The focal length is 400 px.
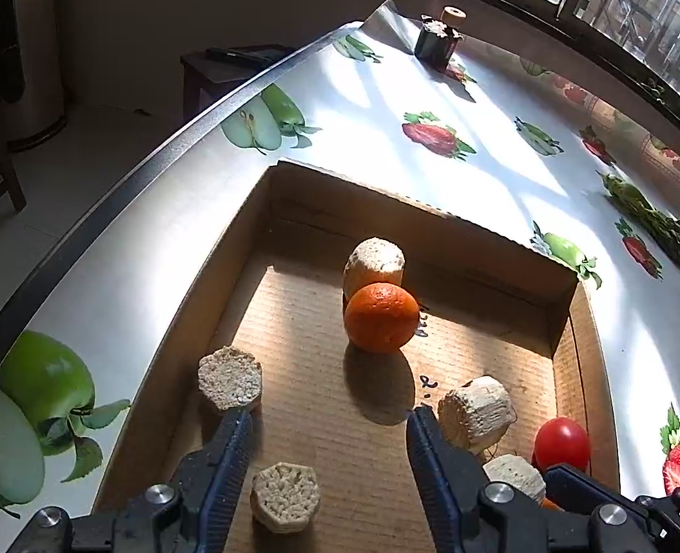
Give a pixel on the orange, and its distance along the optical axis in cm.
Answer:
(381, 317), 16.6 cm

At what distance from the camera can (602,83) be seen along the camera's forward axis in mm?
942

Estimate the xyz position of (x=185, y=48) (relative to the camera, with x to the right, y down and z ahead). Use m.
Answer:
(-0.566, -0.872, 1.237)

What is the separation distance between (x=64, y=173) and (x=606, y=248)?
161.8 cm

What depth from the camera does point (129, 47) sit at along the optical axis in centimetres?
124.3

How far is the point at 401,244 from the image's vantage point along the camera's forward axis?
0.22 m

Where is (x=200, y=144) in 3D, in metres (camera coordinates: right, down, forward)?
(-0.083, -0.081, 0.219)

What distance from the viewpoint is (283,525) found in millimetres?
111

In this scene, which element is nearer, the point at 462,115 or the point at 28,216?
the point at 462,115

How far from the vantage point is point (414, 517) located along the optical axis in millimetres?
140

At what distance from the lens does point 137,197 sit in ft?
0.59

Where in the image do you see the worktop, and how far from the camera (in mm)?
(178, 240), 190 mm

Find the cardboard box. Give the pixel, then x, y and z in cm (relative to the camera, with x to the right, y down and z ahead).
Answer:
(564, 324), at (14.0, 2.7, 21.7)

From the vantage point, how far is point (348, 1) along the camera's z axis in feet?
3.35

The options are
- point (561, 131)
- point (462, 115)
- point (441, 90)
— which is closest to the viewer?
point (462, 115)

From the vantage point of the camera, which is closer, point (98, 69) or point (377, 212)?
point (377, 212)

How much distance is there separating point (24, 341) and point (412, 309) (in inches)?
6.57

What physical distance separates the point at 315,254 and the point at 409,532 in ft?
0.48

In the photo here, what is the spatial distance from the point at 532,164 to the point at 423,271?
25.4 cm

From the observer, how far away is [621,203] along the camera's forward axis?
0.41m
